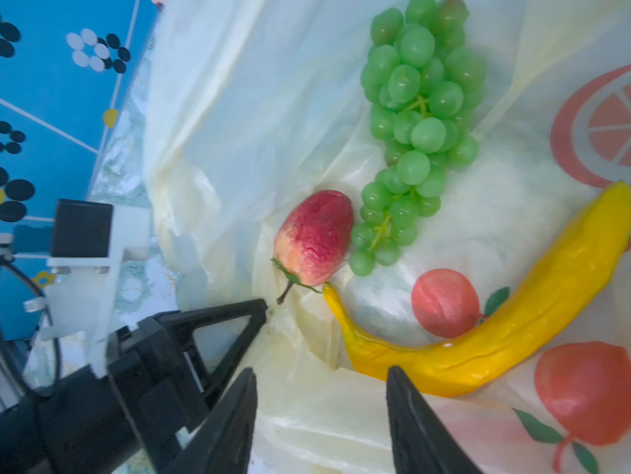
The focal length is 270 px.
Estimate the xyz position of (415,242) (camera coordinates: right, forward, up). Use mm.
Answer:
(73, 191, -3)

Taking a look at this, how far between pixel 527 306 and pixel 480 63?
12.9 cm

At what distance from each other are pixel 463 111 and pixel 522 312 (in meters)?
0.114

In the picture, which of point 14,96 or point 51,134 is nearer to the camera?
point 14,96

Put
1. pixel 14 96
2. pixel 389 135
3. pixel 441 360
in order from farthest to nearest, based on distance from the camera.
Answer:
pixel 14 96 → pixel 389 135 → pixel 441 360

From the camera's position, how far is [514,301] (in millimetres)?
145

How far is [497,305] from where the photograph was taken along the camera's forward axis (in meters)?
0.169

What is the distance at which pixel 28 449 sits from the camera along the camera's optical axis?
0.412ft

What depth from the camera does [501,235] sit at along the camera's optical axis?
0.564ft

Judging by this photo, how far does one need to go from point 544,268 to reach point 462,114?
0.311ft

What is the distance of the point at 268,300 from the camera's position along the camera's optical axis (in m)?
0.223

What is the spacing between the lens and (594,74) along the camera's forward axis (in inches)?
6.34

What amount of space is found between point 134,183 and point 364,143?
0.931 ft

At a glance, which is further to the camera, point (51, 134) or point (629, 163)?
point (51, 134)

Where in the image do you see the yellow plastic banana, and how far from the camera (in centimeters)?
(494,336), 14.2 centimeters

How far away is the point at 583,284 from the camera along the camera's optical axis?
13.2cm

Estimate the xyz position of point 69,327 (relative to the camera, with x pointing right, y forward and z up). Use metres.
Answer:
(-0.132, 0.146, -0.045)

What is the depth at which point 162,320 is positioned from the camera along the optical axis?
0.166m

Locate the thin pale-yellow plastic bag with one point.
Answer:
[248, 123]
